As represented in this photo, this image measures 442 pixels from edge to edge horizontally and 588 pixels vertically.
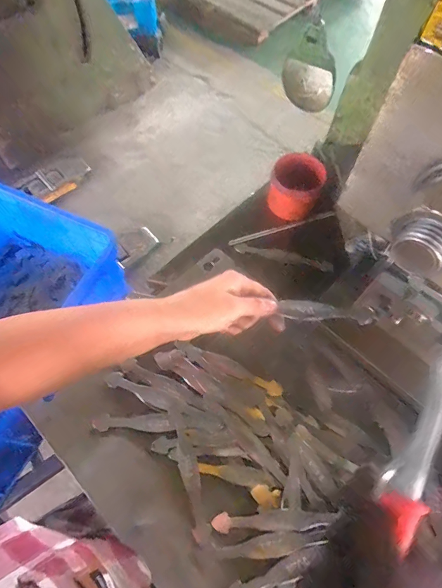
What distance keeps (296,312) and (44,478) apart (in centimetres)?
52.9

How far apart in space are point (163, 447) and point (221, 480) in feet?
0.241

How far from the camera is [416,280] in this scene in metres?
0.413

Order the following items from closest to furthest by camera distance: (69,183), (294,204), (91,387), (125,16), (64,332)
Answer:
1. (64,332)
2. (91,387)
3. (294,204)
4. (69,183)
5. (125,16)

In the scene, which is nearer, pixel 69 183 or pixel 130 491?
pixel 130 491

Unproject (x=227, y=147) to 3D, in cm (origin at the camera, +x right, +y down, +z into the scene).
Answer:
(2.9, -71.8, 176.1)

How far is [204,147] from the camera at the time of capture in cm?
177.5

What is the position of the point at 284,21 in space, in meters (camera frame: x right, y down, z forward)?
(0.366, -1.570, 2.065)

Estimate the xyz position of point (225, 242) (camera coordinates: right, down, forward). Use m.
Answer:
(0.006, -0.081, 0.565)

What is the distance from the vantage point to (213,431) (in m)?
0.416

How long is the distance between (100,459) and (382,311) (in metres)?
0.363

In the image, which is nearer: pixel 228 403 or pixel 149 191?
pixel 228 403

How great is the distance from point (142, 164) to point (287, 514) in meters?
1.749

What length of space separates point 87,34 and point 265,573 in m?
2.167

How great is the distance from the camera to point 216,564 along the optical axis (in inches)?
14.06

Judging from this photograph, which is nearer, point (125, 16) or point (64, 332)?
point (64, 332)

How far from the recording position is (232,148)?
1.756m

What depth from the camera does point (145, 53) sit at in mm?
2197

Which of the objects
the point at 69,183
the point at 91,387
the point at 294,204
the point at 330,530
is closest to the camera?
the point at 330,530

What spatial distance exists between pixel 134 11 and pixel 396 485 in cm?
247.9

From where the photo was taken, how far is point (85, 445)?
0.397m

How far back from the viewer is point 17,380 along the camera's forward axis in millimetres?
322

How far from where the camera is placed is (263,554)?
364 millimetres
